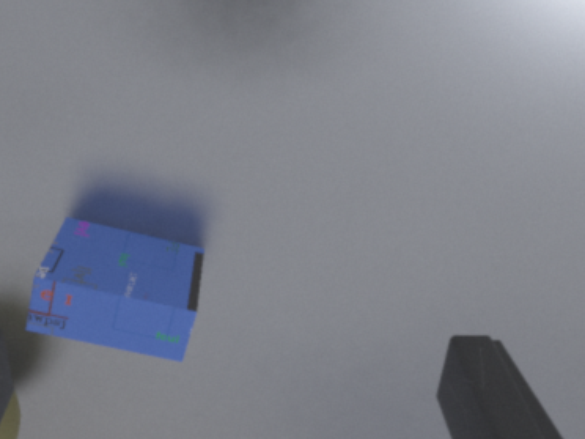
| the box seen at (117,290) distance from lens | 0.26 m. |
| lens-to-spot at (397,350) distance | 0.35 m. |
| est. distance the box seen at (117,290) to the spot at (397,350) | 0.17 m. |
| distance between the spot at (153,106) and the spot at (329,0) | 0.09 m. |
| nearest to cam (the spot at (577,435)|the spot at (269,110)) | The spot at (269,110). |
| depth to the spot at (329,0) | 0.26 m. |
